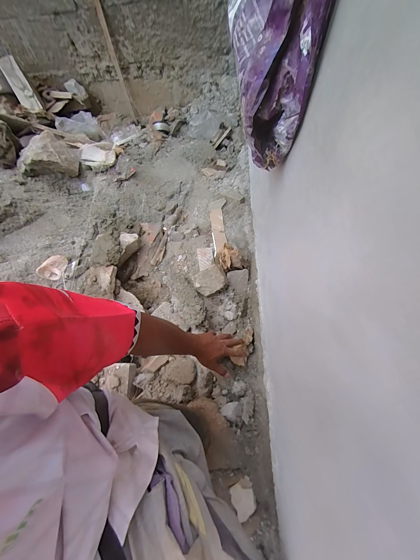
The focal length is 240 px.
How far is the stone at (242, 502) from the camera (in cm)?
56.4
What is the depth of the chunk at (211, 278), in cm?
84.4
